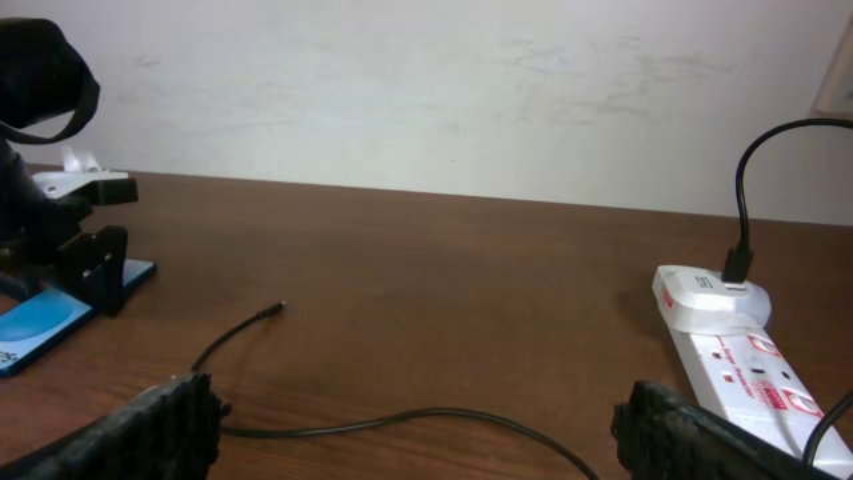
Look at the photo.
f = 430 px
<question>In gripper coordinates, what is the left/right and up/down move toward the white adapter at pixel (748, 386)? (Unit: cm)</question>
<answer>Right: 21.4 centimeters; down: 13.5 centimeters</answer>
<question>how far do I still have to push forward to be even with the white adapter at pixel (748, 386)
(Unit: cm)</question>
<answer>14.6 centimeters</answer>
